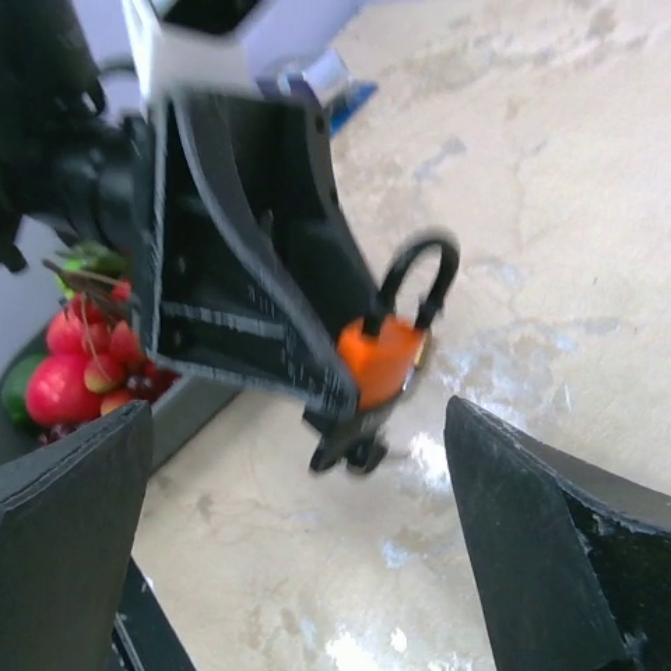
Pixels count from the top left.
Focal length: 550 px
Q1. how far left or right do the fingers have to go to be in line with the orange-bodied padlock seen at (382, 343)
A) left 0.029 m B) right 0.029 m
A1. B

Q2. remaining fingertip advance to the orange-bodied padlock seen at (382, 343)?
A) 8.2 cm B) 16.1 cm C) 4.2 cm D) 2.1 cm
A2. C

